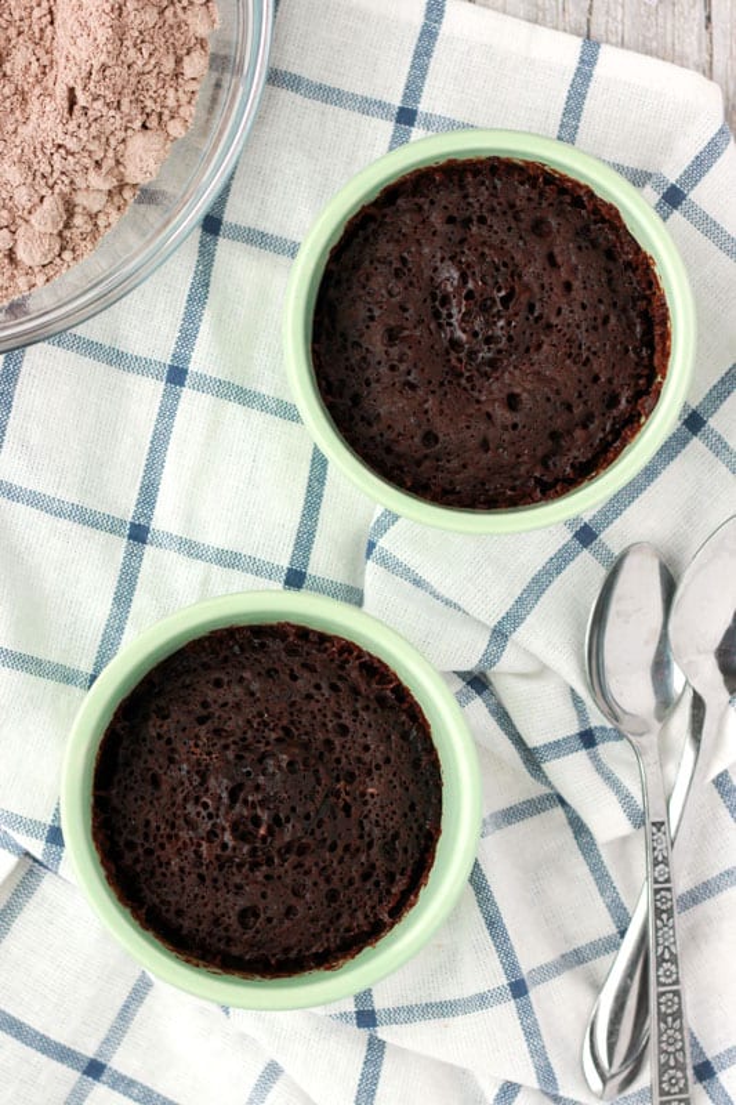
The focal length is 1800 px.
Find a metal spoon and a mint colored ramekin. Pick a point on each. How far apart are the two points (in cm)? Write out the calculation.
Metal spoon: at (633, 955), depth ≈ 46.0 cm
Mint colored ramekin: at (450, 828), depth ≈ 41.2 cm
Offset in the image plane ≈ 6.3 cm
Depth offset = 46.0 - 41.2 = 4.8 cm
Straight-line distance = √(offset in the image plane² + depth offset²) = √(6.3² + 4.8²) = 7.9 cm
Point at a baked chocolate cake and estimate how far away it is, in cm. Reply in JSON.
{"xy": [267, 800], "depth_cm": 40.3}
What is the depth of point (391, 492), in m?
0.41
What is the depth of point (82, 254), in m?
0.43
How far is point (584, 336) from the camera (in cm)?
41.7
